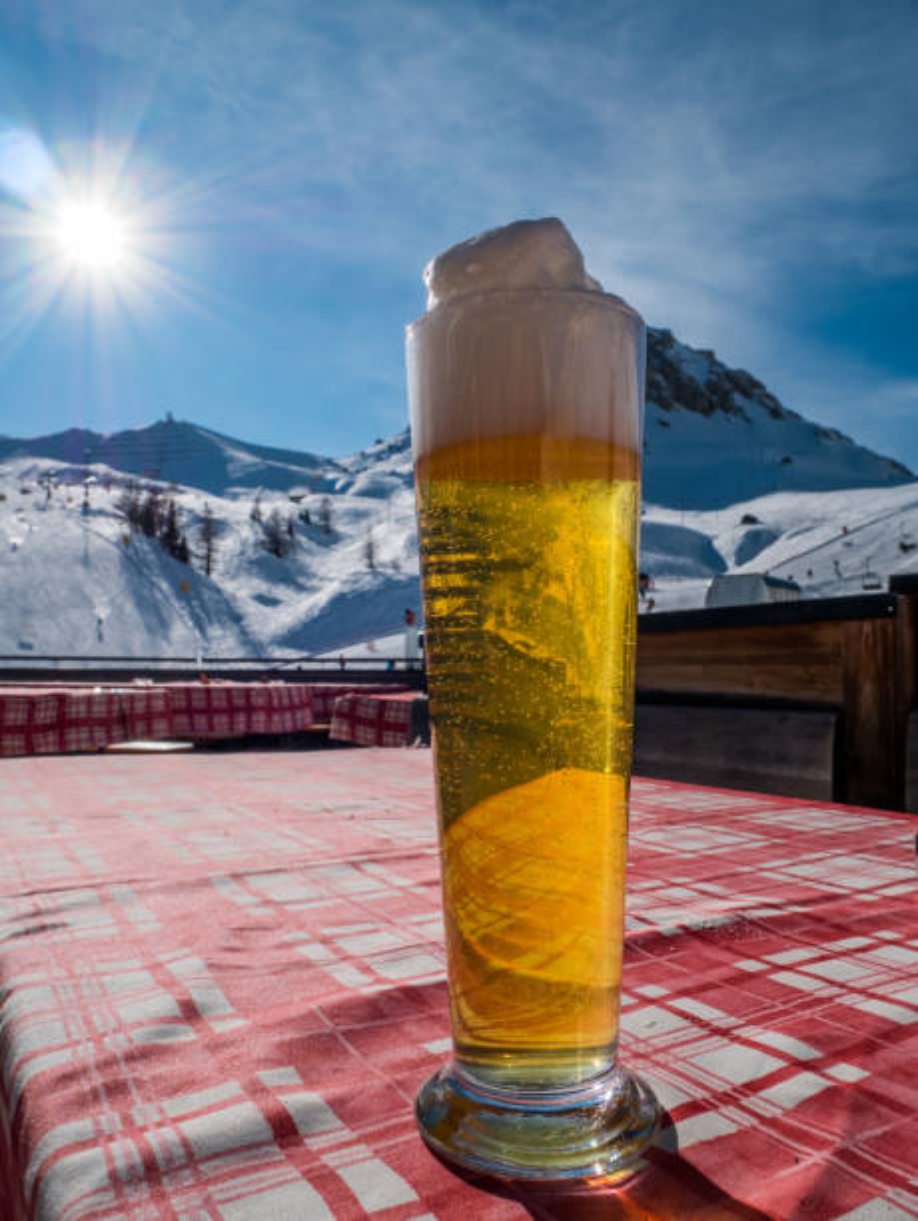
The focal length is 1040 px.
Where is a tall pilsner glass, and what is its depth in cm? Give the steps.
Pixel: (533, 719)
Edge pixels: (527, 288), (545, 1180)
Span in pixels = √((545 − 527)² + (1180 − 288)²) = 892 px
Real span ≈ 24.8 cm
Distance from the camera = focal length × real span ÷ span in pixels = 1040 × 24.8 ÷ 892 = 28.9 cm
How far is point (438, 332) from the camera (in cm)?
29.8
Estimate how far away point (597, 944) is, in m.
0.285
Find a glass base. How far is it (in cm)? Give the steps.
Pixel: (539, 1128)
Edge pixels: (418, 1120), (653, 1134)
Span in pixels = √((653 − 418)² + (1134 − 1120)²) = 235 px
Real span ≈ 6.2 cm
Distance from the camera = focal length × real span ÷ span in pixels = 1040 × 6.2 ÷ 235 = 27.4 cm
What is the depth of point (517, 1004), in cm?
28.1
